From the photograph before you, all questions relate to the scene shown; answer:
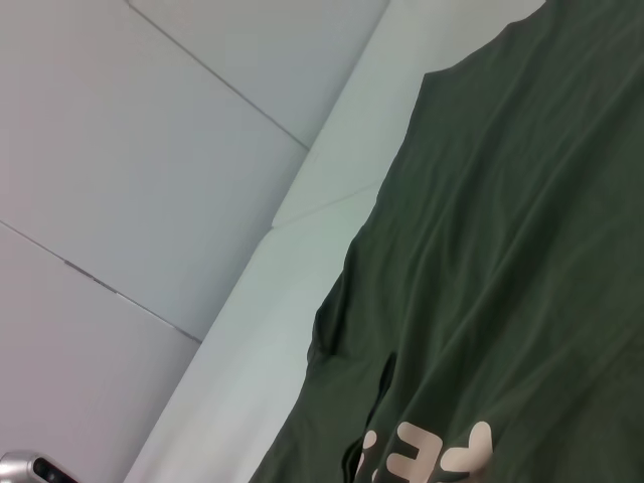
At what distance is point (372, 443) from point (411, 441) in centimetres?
4.0

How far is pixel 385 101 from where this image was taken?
35.85 inches

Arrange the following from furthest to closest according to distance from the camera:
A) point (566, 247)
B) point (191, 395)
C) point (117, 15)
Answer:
point (117, 15), point (191, 395), point (566, 247)

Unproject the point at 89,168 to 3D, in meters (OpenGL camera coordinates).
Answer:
(-0.370, 0.116, -0.950)

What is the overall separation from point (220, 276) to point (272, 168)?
0.22 meters

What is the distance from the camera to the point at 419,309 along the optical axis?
0.48 meters

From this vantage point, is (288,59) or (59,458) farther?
(288,59)

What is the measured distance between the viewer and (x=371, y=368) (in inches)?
19.16

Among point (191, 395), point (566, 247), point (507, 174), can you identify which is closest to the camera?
point (566, 247)

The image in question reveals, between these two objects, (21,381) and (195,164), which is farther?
(195,164)

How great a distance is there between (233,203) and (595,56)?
0.68 m

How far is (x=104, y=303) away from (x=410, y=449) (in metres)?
0.69

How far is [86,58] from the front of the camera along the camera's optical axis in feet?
3.15

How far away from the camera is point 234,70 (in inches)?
42.72

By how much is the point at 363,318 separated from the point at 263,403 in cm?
15.9

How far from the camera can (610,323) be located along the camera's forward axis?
12.79 inches

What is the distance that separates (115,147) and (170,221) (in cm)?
14.4

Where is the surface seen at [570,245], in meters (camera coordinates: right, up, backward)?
(0.154, -0.001, -0.390)

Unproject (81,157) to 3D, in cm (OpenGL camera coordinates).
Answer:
(-38.0, 13.3, -94.5)

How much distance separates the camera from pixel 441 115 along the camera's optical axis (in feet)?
2.27

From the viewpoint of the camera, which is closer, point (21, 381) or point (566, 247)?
point (566, 247)

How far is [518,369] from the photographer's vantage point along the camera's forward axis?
0.36 meters

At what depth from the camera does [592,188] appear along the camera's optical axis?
1.331 feet
